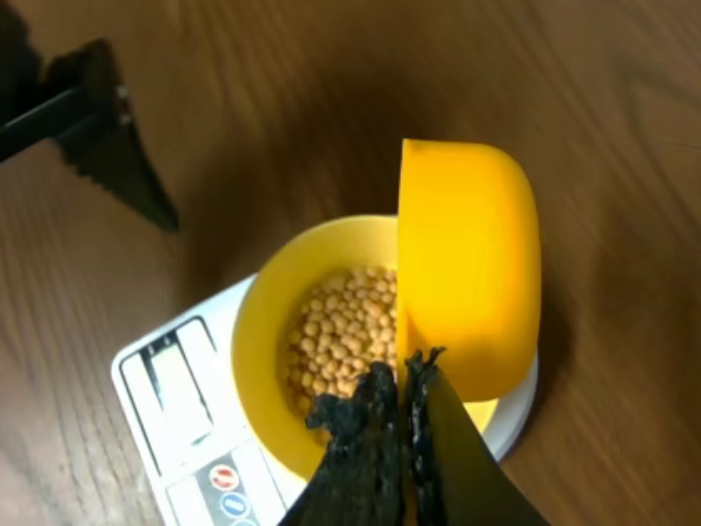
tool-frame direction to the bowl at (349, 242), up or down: Down.
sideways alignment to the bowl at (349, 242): 19 millimetres left.
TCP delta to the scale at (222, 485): 86 millimetres left; 167 millimetres down; 124 millimetres forward.
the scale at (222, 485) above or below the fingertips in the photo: Below.
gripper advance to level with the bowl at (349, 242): 163 millimetres.
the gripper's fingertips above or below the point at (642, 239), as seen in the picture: Below.
